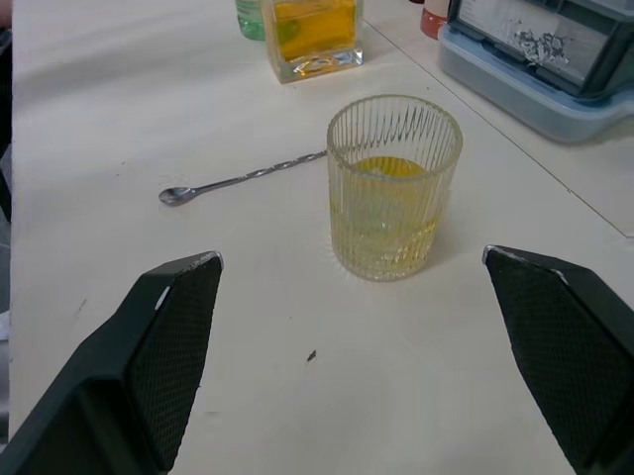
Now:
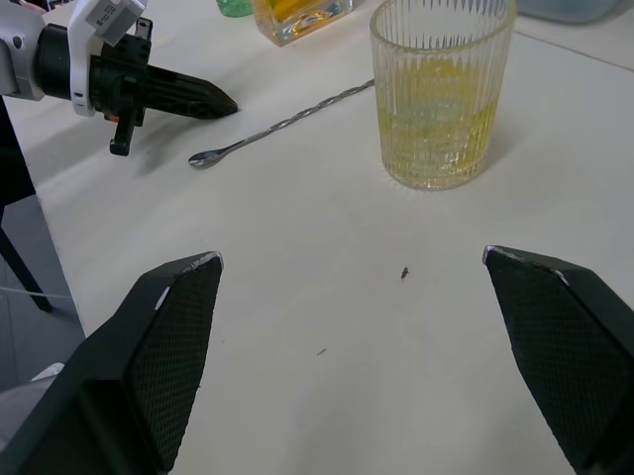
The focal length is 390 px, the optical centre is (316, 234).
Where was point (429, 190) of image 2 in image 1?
[370, 280]
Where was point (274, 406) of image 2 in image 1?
hidden
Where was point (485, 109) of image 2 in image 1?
[428, 225]
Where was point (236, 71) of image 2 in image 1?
[233, 102]
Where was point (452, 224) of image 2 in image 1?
[379, 319]
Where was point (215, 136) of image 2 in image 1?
[193, 168]
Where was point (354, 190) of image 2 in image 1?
[301, 260]
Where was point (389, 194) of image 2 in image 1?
[333, 273]
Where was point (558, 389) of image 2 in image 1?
on the gripper
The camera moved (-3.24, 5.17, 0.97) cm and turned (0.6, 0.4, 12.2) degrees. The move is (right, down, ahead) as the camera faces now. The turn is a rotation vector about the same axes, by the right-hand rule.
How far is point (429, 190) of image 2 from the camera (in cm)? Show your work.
In image 1: (370, 280)
Lens distortion: small
With the camera's turn undone = (370, 280) rotated by (-0.6, -0.4, -12.2) degrees = (376, 272)
Disparity in y = 272 - 190 = 82 px
Pixels from centre = 272 - 234 = 38 px
Depth = (focal length * move down - pixels from centre * move ahead) / disparity = (390 * 5.17 - 38 * 0.97) / 82 = (2016.3 - 36.86) / 82 = 1979.44 / 82 = 24.1 cm
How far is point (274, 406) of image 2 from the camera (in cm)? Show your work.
In image 1: hidden, so can't triangulate
Depth by eye: about 18.3 cm
